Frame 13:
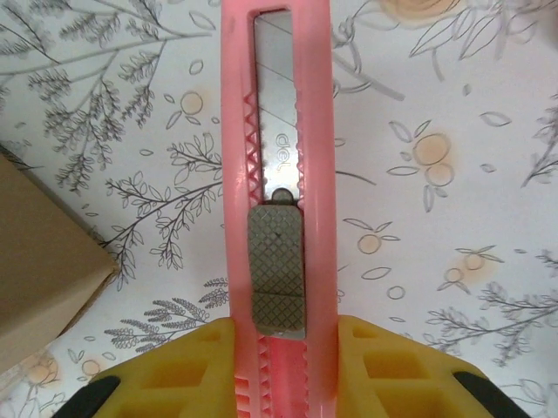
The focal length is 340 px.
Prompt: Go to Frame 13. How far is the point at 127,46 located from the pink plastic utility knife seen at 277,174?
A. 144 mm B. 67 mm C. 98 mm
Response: C.

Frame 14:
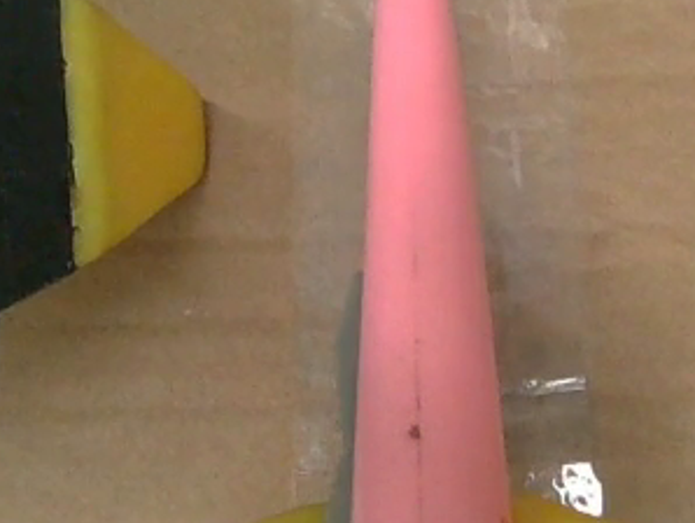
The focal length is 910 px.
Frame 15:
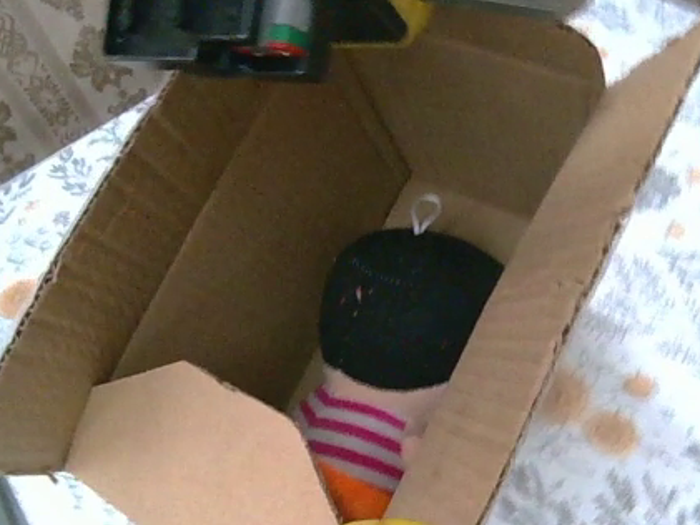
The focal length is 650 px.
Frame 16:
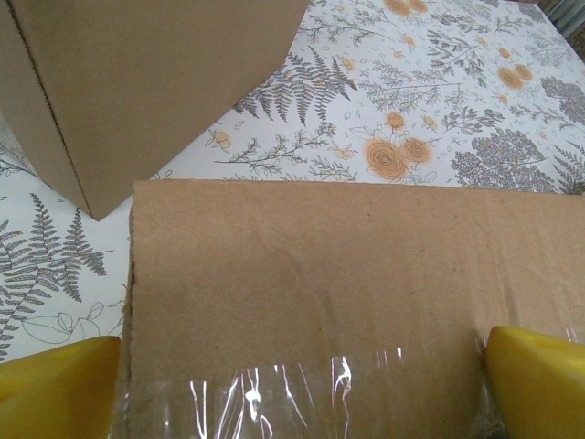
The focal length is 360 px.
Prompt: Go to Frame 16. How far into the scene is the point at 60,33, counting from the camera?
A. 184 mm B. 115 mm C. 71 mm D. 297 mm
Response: B.

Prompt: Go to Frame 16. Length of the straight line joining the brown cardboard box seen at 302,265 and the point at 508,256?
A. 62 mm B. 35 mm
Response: A.

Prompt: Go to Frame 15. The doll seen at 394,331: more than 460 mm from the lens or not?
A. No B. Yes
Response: A.

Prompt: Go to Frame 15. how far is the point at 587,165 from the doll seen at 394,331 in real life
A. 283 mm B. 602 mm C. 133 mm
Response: C.

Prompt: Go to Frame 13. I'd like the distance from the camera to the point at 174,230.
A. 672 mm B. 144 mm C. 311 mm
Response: B.

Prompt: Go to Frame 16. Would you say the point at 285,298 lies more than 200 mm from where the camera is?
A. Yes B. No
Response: B.

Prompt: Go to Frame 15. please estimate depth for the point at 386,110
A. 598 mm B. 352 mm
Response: B.

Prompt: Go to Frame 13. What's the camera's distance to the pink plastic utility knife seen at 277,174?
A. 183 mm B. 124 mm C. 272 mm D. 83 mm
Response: D.

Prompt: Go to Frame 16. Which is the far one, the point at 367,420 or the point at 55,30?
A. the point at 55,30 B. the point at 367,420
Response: A.

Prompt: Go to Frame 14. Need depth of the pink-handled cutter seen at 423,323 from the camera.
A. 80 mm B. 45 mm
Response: A.

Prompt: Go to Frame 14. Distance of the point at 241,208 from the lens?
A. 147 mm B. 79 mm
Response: A.

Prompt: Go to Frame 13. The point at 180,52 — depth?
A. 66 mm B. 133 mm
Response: B.

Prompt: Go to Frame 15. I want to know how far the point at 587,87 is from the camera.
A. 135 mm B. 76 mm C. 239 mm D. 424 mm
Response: C.

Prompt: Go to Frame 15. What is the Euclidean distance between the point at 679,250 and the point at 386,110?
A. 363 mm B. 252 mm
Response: B.

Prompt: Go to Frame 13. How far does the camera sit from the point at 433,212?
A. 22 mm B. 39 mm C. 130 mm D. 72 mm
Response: C.

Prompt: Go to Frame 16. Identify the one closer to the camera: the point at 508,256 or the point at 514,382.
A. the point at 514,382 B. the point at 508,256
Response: A.

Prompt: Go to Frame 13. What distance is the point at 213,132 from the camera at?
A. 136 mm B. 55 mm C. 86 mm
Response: A.

